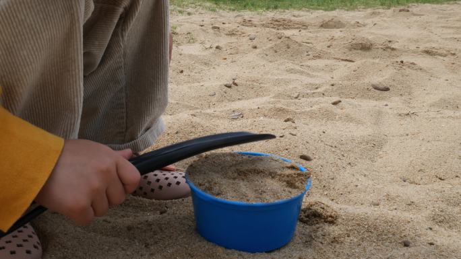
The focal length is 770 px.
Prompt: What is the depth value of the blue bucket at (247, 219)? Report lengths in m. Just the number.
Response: 0.884

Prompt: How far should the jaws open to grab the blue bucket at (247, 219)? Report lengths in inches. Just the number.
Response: 4.6

